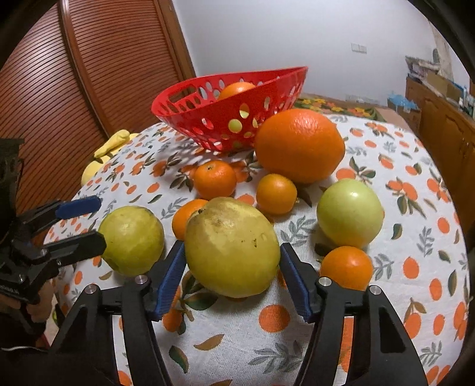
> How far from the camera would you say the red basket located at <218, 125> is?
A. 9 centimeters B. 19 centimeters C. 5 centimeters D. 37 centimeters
B
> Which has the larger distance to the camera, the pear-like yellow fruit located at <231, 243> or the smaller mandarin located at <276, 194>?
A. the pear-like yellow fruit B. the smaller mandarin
B
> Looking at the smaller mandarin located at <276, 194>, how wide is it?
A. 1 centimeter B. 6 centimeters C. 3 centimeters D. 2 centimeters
C
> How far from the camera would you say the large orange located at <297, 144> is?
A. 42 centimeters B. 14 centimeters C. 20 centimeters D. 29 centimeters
B
